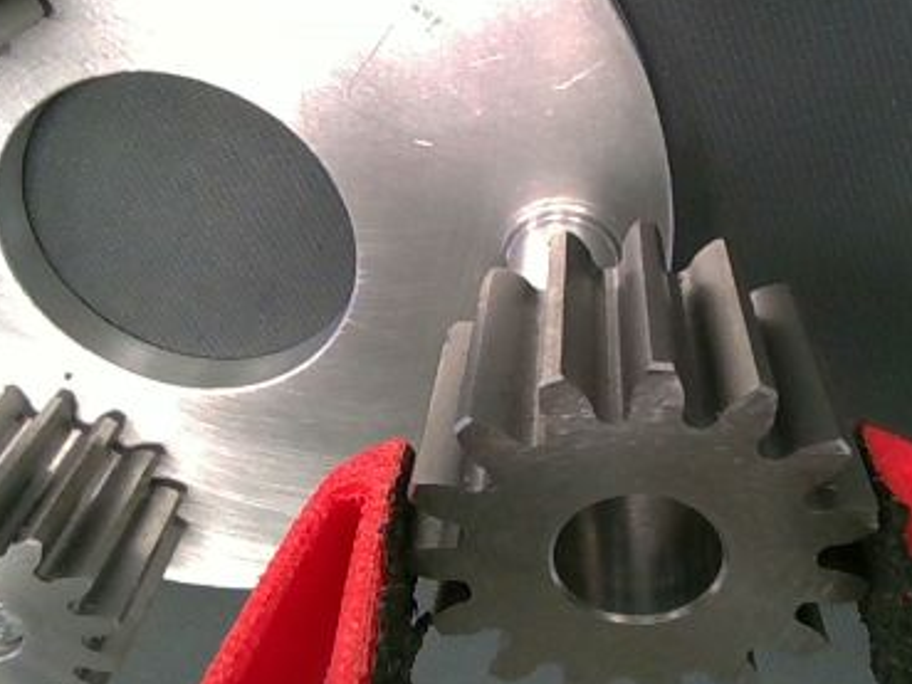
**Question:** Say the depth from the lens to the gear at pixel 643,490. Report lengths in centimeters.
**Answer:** Maybe 8.1 centimeters.

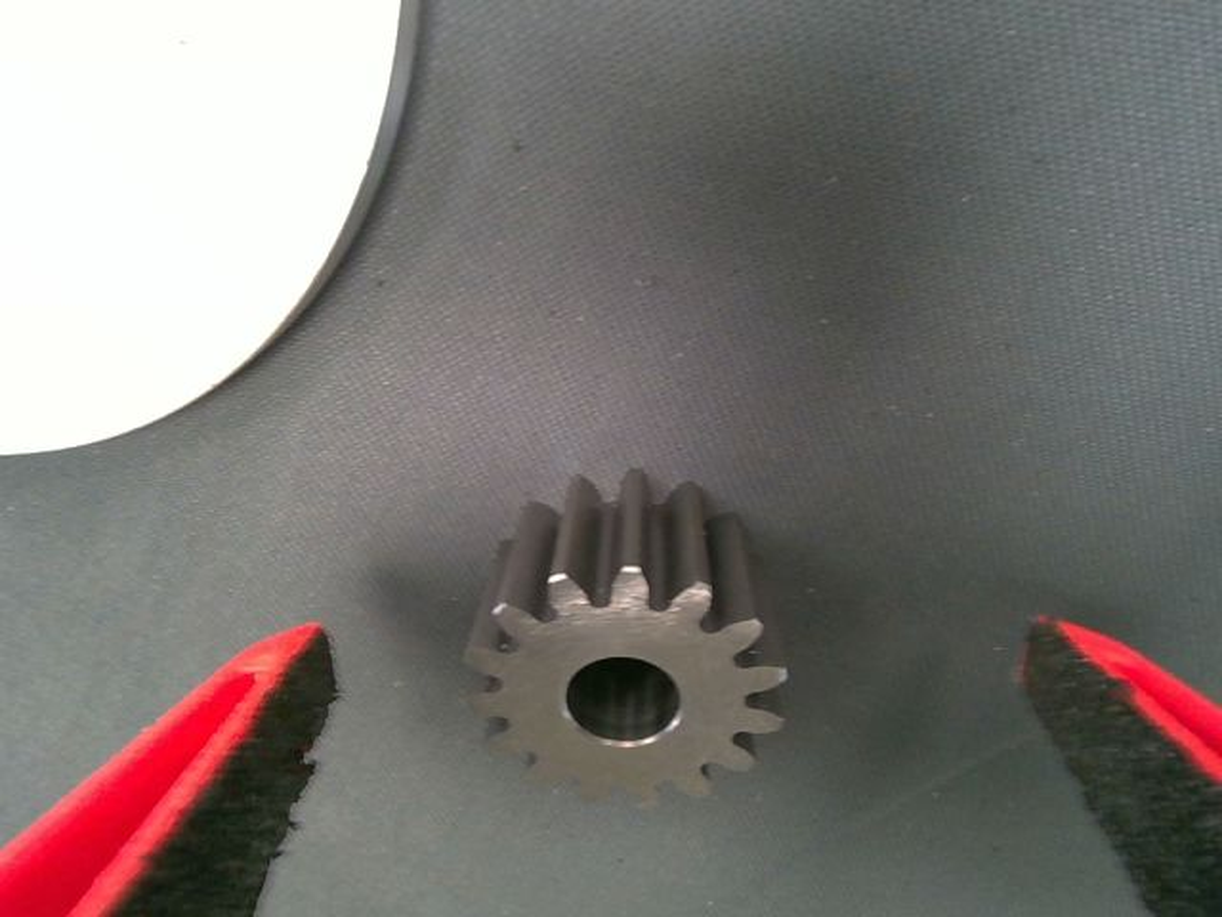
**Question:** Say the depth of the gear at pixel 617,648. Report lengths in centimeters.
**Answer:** Maybe 8.5 centimeters.

